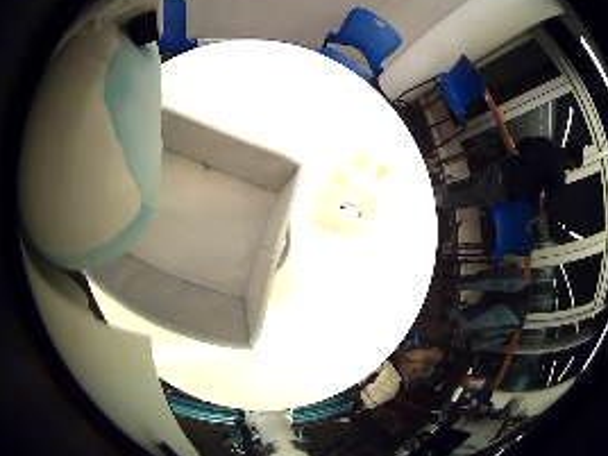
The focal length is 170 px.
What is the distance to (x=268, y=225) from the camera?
28.0cm

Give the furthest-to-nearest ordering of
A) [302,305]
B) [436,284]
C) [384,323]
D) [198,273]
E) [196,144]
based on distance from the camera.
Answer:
[436,284]
[384,323]
[302,305]
[198,273]
[196,144]

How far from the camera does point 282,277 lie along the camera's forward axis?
0.34 m

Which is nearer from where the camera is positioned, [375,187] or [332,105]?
[375,187]

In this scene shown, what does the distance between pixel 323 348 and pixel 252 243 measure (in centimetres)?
28.9

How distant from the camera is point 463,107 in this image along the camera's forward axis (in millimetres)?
742

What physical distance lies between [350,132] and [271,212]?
0.32m

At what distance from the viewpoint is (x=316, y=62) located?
0.39 metres

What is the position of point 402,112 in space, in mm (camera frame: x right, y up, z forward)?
(1284, 1493, 1652)

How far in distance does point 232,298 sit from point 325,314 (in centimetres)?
20.0

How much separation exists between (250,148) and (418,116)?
110.53 inches

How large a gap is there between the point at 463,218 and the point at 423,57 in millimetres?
2238

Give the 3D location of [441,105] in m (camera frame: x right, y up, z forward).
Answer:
(2.066, 1.792, 1.595)

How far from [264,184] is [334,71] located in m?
0.49

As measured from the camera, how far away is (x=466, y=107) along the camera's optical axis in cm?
73.2

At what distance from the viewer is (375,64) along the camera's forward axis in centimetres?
78.5

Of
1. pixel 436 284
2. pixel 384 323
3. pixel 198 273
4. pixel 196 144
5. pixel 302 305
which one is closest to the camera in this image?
pixel 196 144

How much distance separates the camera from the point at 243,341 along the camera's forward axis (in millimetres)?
171

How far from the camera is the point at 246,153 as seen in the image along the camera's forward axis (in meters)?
0.20

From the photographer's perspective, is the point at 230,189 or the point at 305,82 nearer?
the point at 230,189

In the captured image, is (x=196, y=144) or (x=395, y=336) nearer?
(x=196, y=144)

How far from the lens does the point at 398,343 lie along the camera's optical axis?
42.9cm

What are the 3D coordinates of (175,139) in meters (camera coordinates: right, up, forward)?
(-0.208, 0.127, 0.208)
